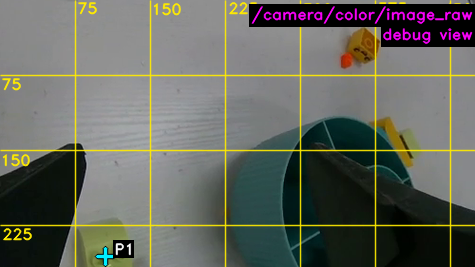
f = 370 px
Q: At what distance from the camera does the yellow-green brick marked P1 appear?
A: 26.4 cm
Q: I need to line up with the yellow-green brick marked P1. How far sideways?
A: 6.6 cm to the left
